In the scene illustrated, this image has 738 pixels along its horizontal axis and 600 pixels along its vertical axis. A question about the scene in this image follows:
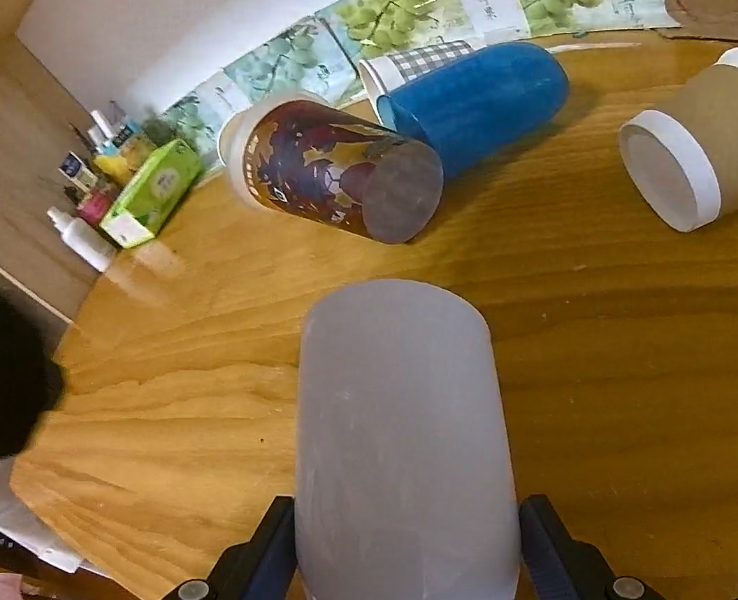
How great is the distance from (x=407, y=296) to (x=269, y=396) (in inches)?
4.62

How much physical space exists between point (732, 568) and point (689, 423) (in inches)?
1.95

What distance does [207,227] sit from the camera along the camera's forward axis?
392mm

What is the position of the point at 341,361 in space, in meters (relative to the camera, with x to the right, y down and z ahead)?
(-0.007, 0.015, 0.107)

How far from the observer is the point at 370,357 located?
106 millimetres

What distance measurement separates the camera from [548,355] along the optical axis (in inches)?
5.77

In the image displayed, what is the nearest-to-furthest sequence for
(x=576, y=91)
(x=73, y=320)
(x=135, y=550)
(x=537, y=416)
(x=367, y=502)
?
1. (x=367, y=502)
2. (x=537, y=416)
3. (x=135, y=550)
4. (x=576, y=91)
5. (x=73, y=320)

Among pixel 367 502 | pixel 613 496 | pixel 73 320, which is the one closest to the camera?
pixel 367 502

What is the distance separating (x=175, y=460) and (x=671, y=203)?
0.910 ft

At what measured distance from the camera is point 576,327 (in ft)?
0.484

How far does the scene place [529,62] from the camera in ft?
0.671

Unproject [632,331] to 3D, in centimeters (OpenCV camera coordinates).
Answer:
(9.5, 0.8, 13.5)

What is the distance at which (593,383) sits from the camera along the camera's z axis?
131 millimetres

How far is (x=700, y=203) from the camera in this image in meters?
0.123

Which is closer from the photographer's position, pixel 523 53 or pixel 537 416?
pixel 537 416

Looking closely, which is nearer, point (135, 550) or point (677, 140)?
point (677, 140)

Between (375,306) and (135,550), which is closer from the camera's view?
(375,306)

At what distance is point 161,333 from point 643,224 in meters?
0.326

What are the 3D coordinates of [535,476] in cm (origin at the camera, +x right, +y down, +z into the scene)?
(5.3, 5.5, 12.2)

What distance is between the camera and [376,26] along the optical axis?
16.44 inches

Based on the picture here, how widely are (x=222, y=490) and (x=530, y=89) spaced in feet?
0.851

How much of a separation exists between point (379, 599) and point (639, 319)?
130 mm

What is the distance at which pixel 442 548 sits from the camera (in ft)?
0.248
